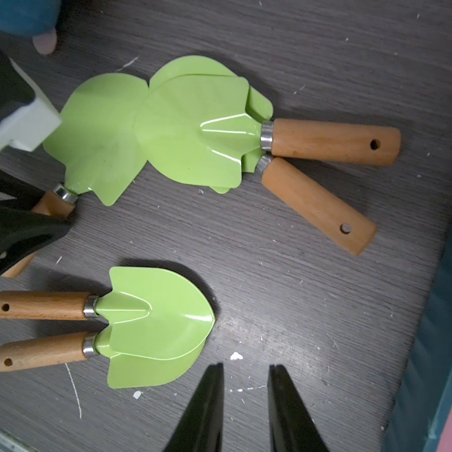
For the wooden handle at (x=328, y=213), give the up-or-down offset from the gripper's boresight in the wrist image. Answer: Move 2.6 centimeters up.
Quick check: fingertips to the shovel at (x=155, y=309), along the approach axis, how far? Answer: Approx. 10.6 centimeters.
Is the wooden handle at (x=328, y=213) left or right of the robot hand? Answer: I'd say right.
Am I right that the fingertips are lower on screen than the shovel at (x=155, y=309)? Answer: Yes.
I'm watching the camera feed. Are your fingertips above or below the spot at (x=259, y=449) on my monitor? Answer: The fingertips appear above the spot at (x=259, y=449) in the image.
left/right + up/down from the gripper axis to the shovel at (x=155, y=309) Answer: Shift 8.3 centimeters to the left and 6.6 centimeters down.
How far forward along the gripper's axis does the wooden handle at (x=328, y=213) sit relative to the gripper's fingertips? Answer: Around 8.3 centimeters to go.
